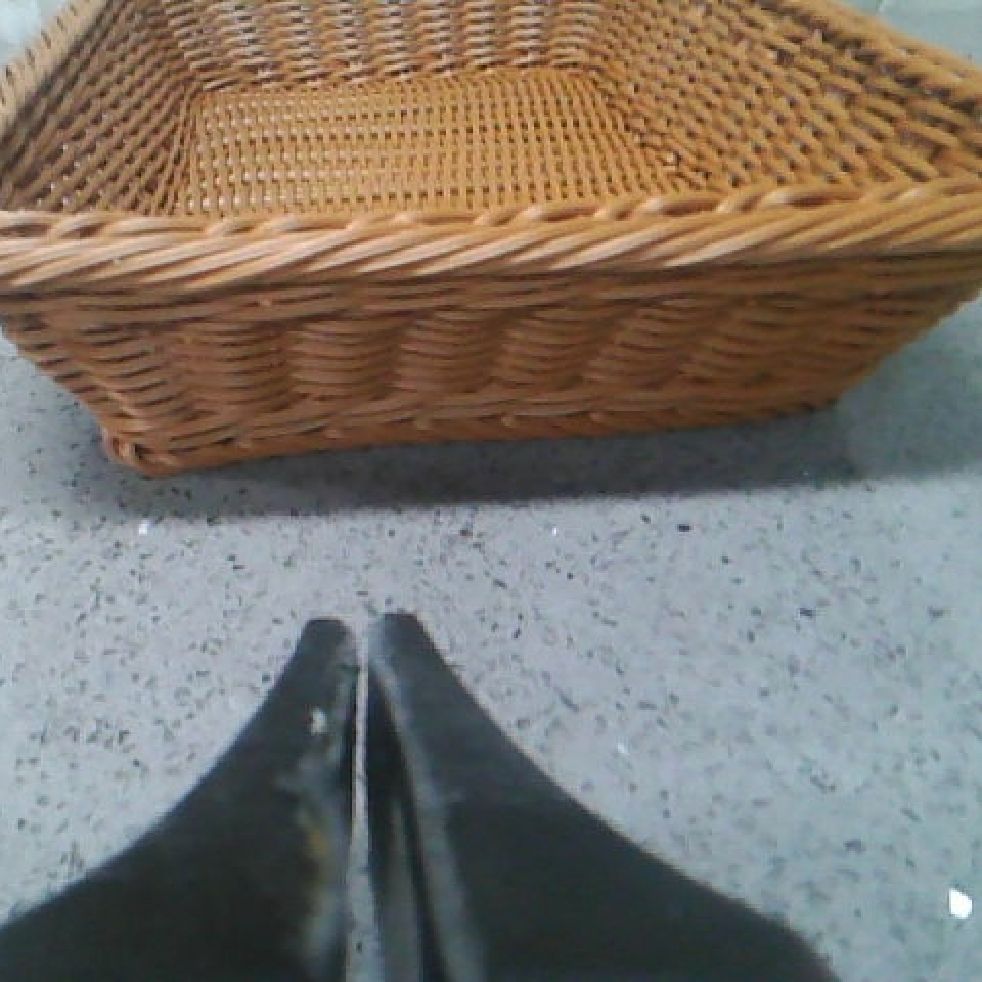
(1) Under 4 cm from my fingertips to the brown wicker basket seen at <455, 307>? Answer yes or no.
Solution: No.
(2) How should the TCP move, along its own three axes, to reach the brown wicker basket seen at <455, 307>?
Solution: 2.1 cm to the right; 3.0 cm up; 9.0 cm forward.
